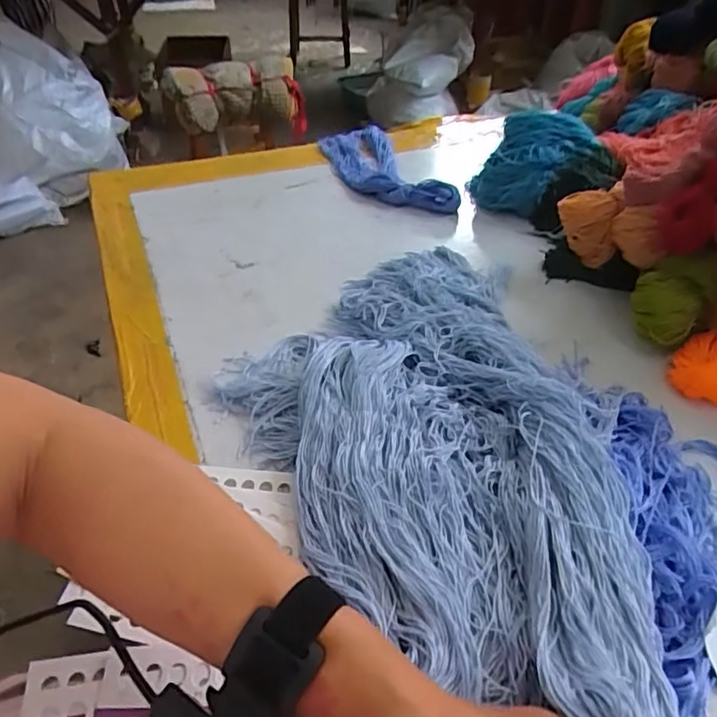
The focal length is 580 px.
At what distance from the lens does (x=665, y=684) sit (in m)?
0.30

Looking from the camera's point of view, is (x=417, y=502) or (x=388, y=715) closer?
(x=388, y=715)

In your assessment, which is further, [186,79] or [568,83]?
[186,79]

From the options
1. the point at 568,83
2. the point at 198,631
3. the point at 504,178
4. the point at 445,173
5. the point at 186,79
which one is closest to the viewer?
the point at 198,631

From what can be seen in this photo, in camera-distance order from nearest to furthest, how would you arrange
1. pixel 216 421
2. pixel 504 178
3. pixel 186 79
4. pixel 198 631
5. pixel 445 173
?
pixel 198 631, pixel 216 421, pixel 504 178, pixel 445 173, pixel 186 79

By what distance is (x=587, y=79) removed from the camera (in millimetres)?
1026

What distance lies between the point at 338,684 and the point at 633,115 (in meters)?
0.81

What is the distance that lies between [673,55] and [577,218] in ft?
1.31

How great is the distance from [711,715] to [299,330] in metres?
0.42

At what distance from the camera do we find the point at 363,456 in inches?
16.43

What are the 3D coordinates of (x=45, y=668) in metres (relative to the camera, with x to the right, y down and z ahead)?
(-0.177, 0.175, 0.329)

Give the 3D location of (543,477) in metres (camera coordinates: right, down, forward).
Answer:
(0.124, 0.079, 0.389)

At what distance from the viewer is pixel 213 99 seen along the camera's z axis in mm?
1710

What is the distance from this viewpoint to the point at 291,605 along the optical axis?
0.26 metres

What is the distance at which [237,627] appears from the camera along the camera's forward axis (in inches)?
9.85

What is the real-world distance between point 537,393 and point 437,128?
2.155 feet

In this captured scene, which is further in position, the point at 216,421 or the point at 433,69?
the point at 433,69

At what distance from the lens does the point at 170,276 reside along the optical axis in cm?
65.1

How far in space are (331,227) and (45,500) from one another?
54.5 cm

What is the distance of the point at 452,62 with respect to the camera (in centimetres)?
233.3

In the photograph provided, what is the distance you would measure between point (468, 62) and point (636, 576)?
2418 mm

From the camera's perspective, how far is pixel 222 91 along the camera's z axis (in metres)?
1.72

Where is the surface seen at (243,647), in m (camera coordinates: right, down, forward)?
(-0.049, 0.123, 0.247)
